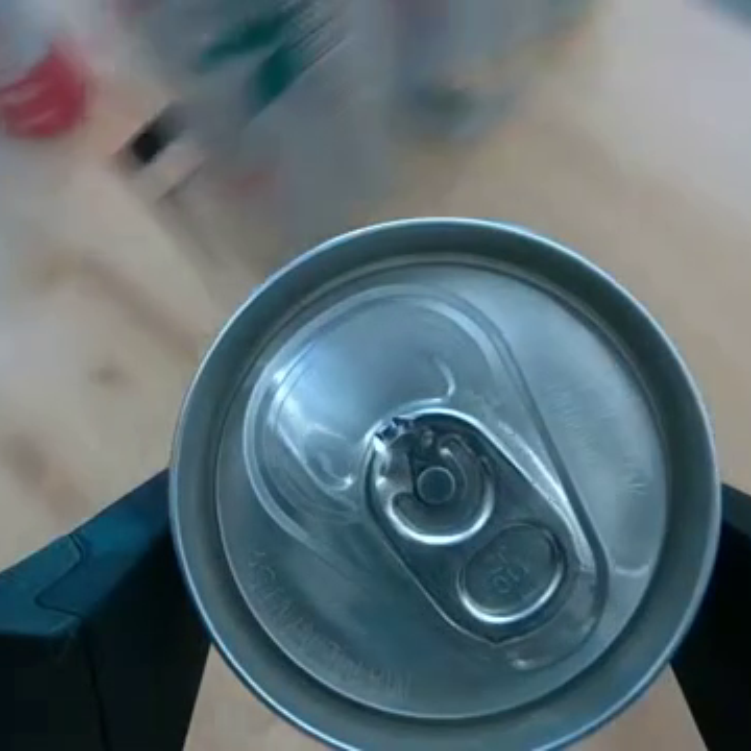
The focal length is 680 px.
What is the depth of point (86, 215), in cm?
43.0
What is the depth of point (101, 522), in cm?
7.8
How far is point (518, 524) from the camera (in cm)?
7.1
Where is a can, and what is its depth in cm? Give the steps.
Position in the image: (445, 478)
Endpoints: (172, 483), (718, 483)
Apparent span = 718 - 172 = 546 px
Actual span ≈ 5.8 cm
Distance from the camera = focal length × actual span / apparent span = 680 × 5.8 / 546 = 7.2 cm
